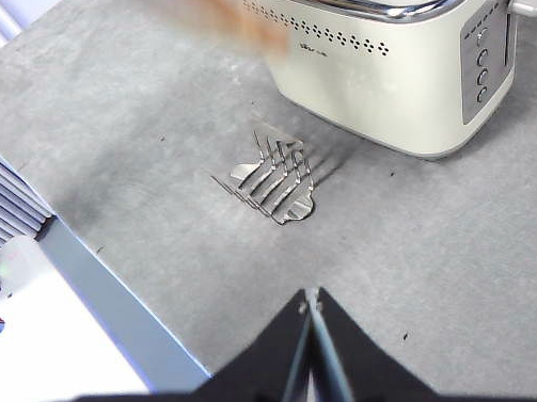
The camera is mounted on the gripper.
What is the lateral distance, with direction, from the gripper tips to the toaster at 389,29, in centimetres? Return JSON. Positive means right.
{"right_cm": 5.5}
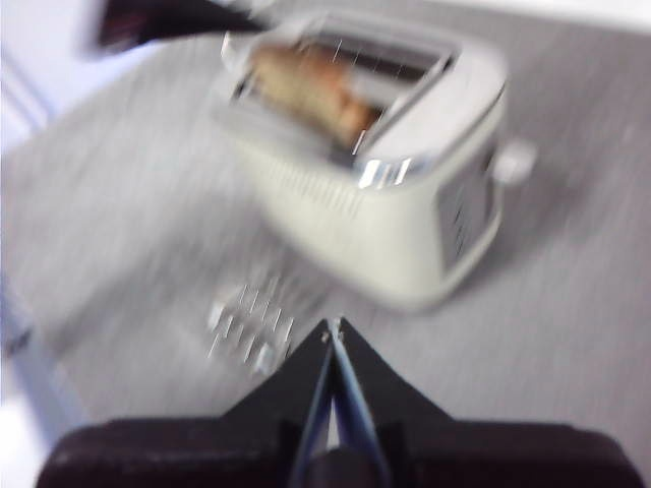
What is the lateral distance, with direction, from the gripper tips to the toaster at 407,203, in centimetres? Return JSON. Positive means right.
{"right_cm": 5.0}
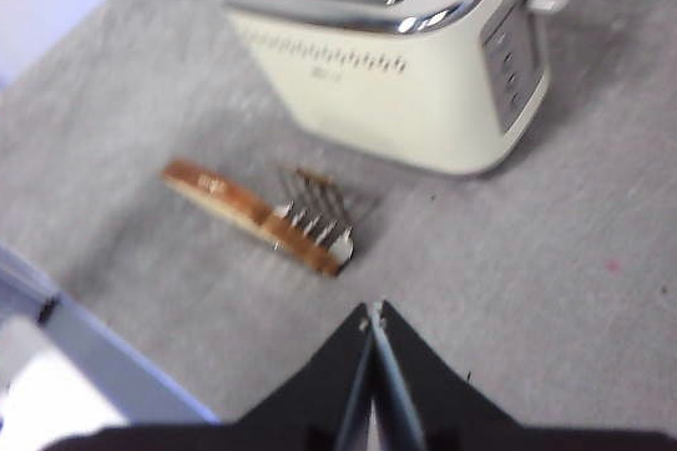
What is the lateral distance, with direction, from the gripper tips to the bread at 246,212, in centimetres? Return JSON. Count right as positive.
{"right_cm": -8.9}
